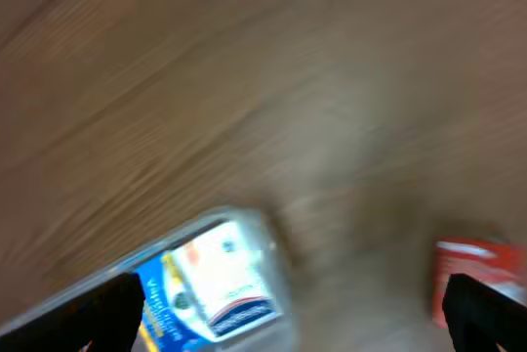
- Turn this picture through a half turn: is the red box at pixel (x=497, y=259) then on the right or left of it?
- left
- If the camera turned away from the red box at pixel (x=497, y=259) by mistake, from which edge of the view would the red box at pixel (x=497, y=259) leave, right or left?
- right
